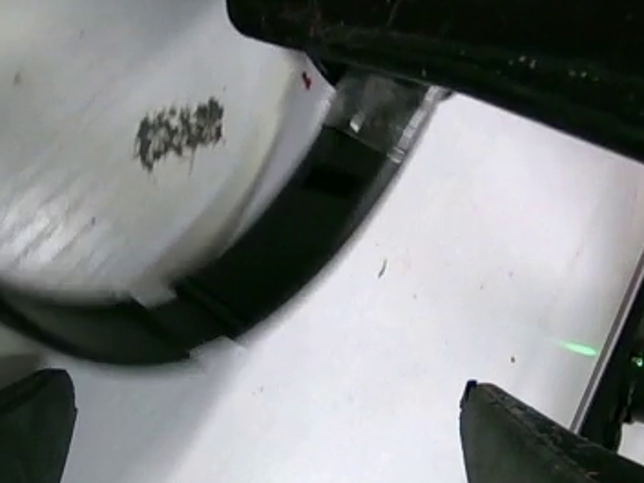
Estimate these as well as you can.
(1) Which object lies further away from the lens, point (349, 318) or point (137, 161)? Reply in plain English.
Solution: My answer is point (349, 318).
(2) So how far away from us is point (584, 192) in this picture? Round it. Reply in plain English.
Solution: Its depth is about 43 centimeters.
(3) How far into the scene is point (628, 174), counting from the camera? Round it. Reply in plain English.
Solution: Depth: 51 centimeters.
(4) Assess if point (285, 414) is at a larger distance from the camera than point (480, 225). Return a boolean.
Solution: false
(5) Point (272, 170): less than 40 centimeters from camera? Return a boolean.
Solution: true
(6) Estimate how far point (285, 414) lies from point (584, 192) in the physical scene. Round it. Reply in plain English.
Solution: About 28 centimeters, straight-line.
